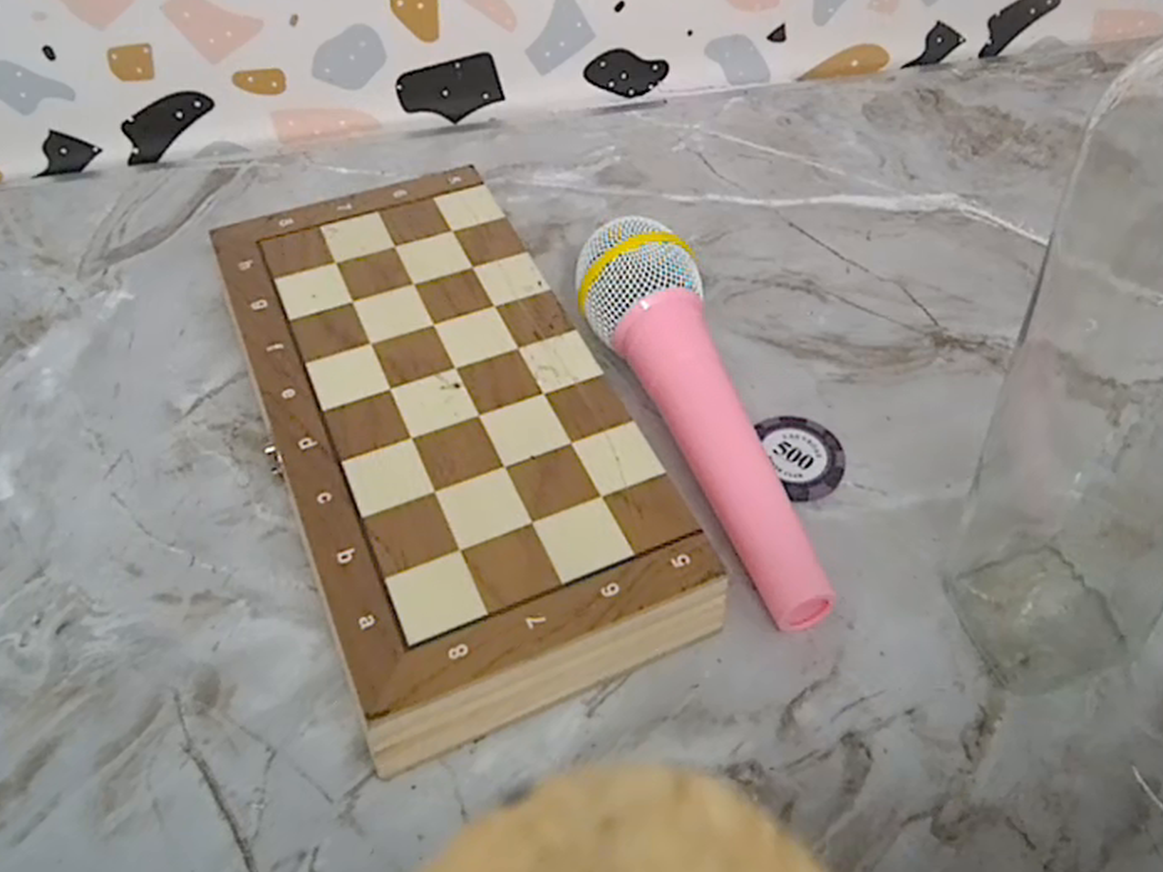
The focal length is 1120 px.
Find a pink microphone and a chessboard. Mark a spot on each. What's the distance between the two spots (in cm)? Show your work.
Pink microphone: pixel (635, 277), depth ≈ 44.3 cm
Chessboard: pixel (511, 557), depth ≈ 36.5 cm
Difference in the image plane ≈ 9.7 cm
Depth difference = 44.3 - 36.5 = 7.8 cm
Straight-line distance = √(difference in the image plane² + depth difference²) = √(9.7² + 7.8²) = 12.4 cm
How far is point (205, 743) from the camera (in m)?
0.350
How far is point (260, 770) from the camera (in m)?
0.345
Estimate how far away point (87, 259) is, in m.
0.511
